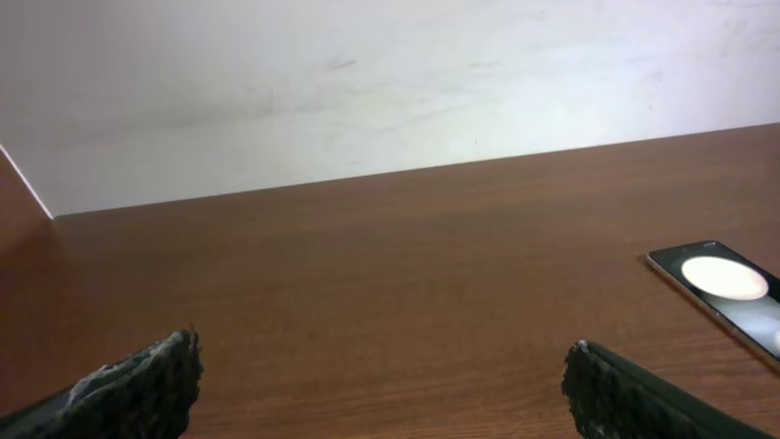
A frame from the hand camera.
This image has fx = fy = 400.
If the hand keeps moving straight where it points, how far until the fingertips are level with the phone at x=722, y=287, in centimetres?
19.6 centimetres

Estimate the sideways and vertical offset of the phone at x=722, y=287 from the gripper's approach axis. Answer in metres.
right 0.273 metres, then down 0.119 metres

